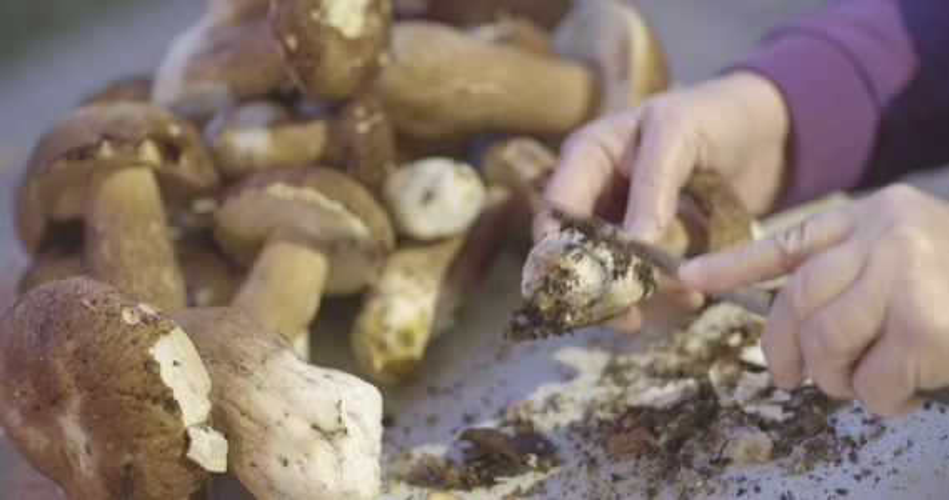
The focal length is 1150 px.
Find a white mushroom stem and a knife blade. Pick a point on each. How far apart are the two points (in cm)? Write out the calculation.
White mushroom stem: pixel (479, 85), depth ≈ 57.0 cm
Knife blade: pixel (651, 254), depth ≈ 39.9 cm
Difference in the image plane ≈ 10.1 cm
Depth difference = 57.0 - 39.9 = 17.1 cm
Total distance = sqrt(difference in the image plane^2 + depth difference^2) = sqrt(10.1^2 + 17.1^2) = 19.9 cm
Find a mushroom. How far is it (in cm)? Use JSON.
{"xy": [609, 267], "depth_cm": 39.5}
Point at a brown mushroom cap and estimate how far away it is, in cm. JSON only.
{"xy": [117, 150], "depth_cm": 46.3}
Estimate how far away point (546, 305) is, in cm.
39.4
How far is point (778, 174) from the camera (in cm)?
57.7
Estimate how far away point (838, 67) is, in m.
0.57
